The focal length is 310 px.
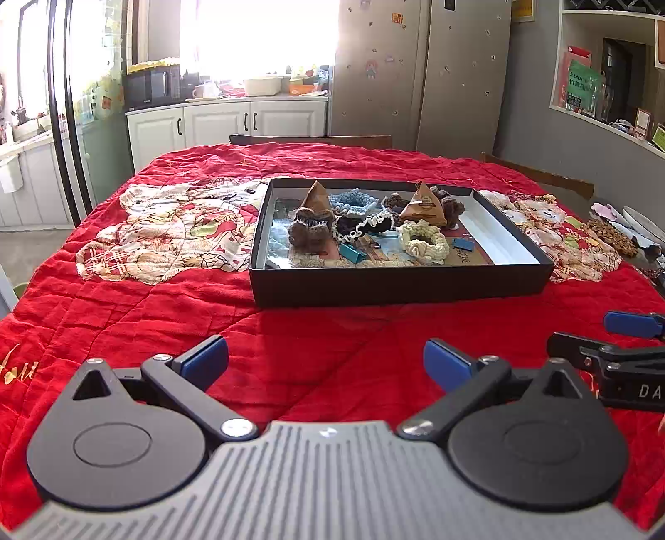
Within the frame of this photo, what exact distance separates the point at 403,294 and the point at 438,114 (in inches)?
56.84

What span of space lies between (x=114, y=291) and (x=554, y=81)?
5.564ft

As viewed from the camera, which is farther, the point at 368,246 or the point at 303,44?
the point at 303,44

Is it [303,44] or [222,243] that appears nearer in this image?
[222,243]

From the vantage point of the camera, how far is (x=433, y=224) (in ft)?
1.203

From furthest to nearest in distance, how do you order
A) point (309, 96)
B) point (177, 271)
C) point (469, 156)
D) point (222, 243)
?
point (309, 96), point (469, 156), point (222, 243), point (177, 271)

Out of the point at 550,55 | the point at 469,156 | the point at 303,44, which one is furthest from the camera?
the point at 303,44

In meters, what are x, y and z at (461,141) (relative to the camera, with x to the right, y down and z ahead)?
(0.707, -0.654, 1.455)

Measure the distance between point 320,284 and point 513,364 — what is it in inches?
7.13

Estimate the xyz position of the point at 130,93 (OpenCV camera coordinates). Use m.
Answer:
(-1.350, -1.160, 1.542)

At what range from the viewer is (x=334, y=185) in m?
0.432

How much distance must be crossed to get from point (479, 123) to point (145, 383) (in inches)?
69.39

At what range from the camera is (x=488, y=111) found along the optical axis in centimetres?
135.5

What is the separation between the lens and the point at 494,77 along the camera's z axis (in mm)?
1243

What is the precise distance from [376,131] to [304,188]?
3.883ft

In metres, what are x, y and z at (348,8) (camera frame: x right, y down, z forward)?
(0.088, -1.188, 1.067)

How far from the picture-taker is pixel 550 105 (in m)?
1.028

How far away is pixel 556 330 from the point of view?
252mm

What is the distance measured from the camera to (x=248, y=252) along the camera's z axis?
34.1 cm

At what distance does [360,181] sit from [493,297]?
0.803 ft

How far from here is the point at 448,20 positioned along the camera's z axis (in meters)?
1.084

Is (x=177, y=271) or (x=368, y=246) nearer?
(x=177, y=271)

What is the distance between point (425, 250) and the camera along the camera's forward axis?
1.044 ft
